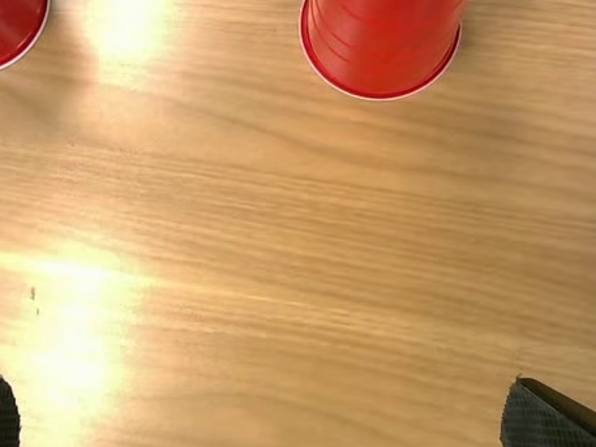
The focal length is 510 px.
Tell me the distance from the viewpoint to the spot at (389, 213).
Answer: ~31.0 cm
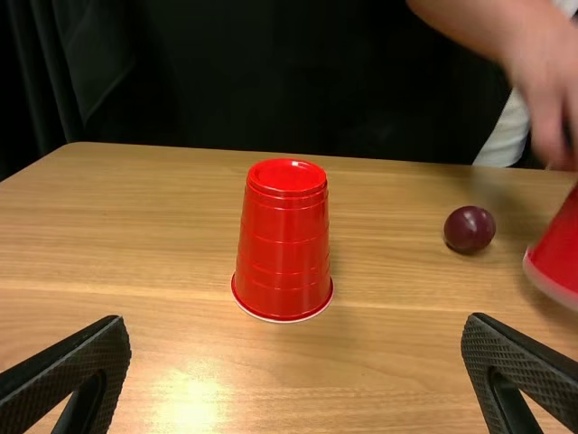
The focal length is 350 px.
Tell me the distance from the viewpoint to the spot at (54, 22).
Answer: ~58.9 cm
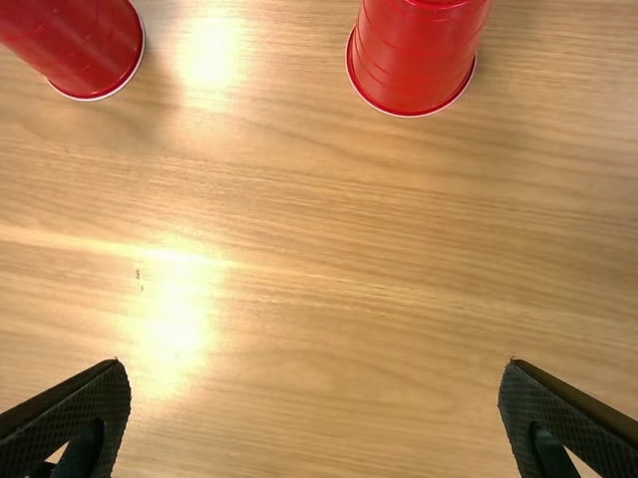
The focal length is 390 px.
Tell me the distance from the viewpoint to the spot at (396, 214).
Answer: ~29.5 cm
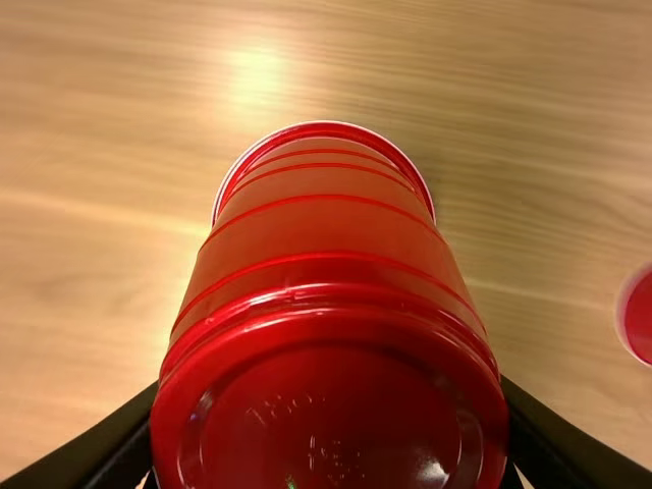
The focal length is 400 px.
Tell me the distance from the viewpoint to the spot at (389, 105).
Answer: ~32.3 cm
